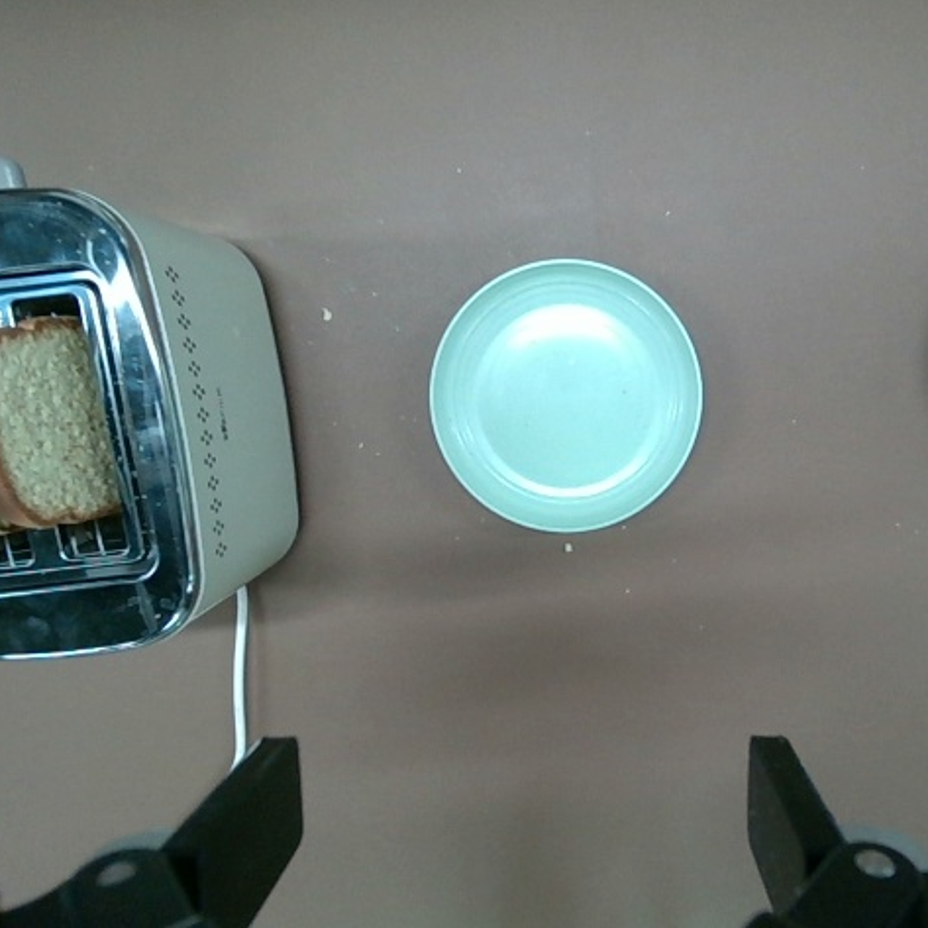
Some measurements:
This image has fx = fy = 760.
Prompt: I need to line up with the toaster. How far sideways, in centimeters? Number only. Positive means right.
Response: -21.1

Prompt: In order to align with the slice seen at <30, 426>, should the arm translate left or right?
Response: left

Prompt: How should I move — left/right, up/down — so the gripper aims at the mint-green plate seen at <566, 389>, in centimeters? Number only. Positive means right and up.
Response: (0.3, 8.3)

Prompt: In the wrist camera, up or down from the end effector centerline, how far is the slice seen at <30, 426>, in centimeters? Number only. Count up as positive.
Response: 6.3

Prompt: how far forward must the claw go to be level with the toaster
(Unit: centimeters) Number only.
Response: 25.9

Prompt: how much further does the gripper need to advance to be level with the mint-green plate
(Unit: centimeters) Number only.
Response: 41.6

